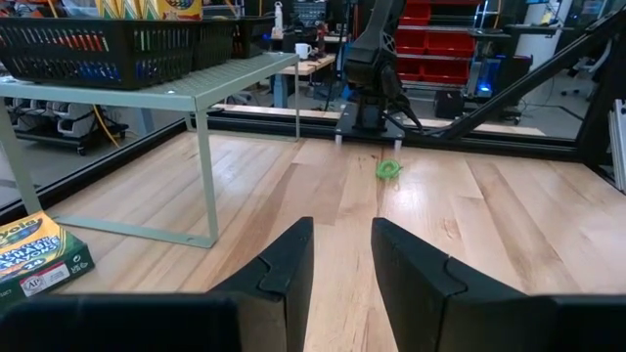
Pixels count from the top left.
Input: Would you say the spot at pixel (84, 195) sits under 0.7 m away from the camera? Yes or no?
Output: Yes
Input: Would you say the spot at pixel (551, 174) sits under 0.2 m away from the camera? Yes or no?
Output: No
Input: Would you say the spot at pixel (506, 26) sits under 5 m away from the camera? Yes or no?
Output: Yes
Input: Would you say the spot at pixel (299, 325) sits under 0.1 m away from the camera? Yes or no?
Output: Yes
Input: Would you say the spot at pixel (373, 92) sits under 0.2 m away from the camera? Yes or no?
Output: No
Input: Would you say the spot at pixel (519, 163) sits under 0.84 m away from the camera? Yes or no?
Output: Yes
